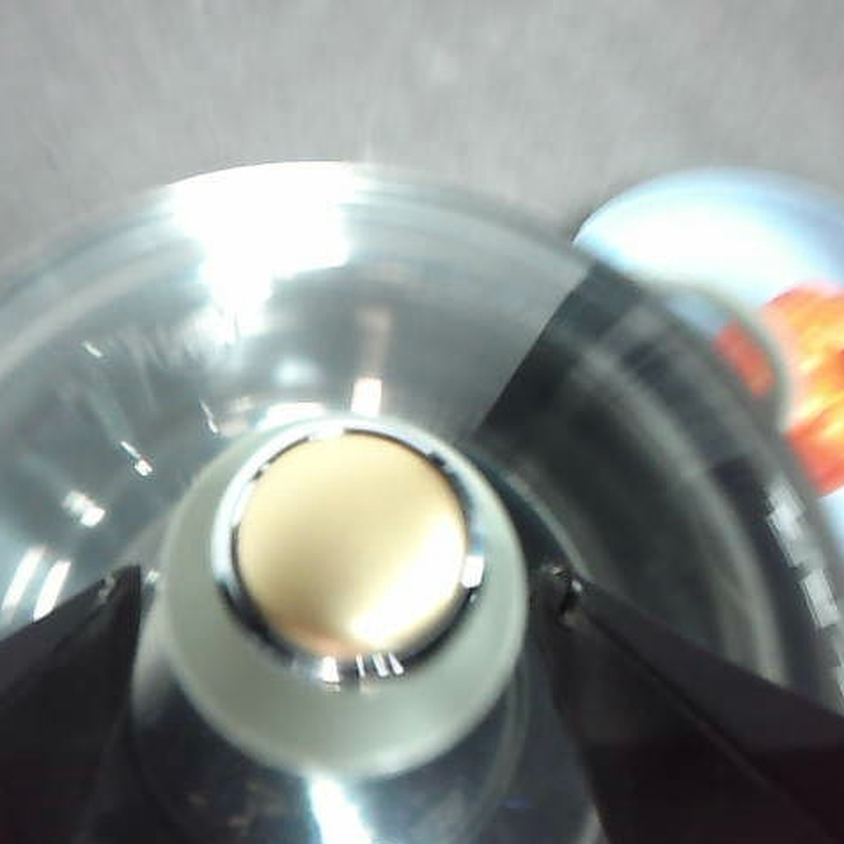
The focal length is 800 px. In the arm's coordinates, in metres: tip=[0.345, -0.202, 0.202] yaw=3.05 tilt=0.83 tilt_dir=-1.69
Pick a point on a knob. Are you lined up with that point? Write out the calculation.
Knob: at (353, 568)
Spot straight below the gripper: (339, 589)
Error right in the image ~ 0.002 m
Error up in the image ~ 0.003 m
Image right, in the arm's axes = (cos(yaw), sin(yaw)) = (cos(3.05), sin(3.05)) = (-0.996, 0.091)
Image up, in the arm's axes = (-sin(yaw), cos(yaw)) = (-0.091, -0.996)
Move = error right * image right + error up * image up = 0.002 * (-0.996, 0.091) + 0.003 * (-0.091, -0.996) = (-0.002, -0.003) m
Target = tip + move = (0.345, -0.202) + (-0.002, -0.003) = (0.343, -0.205) m
Distance to move = sqrt((-0.002)**2 + (-0.003)**2) = 0.004 m
Lined up (within 0.02 m)? 0.004 < 0.02, so yes
